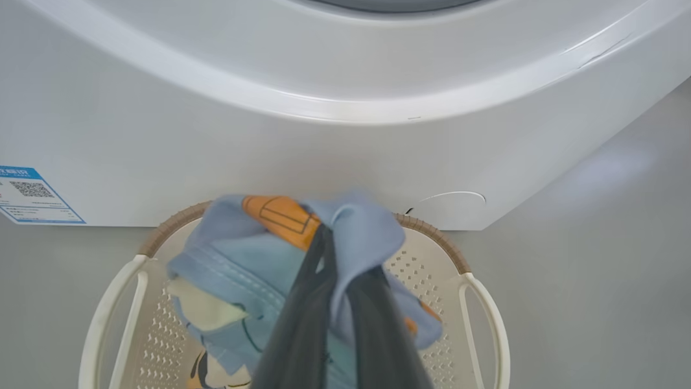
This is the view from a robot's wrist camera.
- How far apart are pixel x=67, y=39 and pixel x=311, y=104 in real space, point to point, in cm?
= 14.1
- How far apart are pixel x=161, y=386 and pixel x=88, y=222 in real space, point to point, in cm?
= 18.5
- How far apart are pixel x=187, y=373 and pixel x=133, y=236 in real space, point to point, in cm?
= 16.9
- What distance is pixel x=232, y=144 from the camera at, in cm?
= 24.0
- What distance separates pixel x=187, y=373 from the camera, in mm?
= 295
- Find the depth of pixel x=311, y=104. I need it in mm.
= 225
